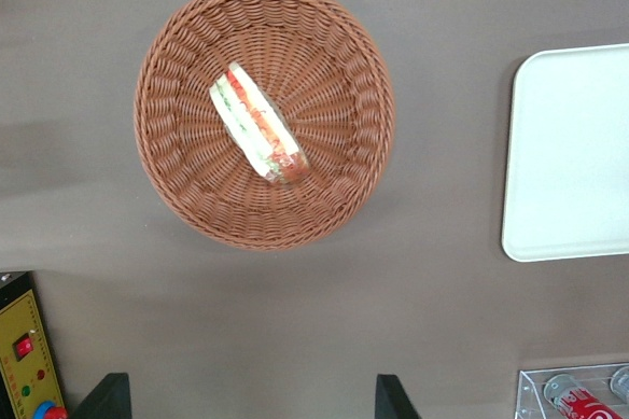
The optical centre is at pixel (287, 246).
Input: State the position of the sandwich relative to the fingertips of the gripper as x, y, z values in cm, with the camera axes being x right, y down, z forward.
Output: (-1.7, -17.4, 25.3)
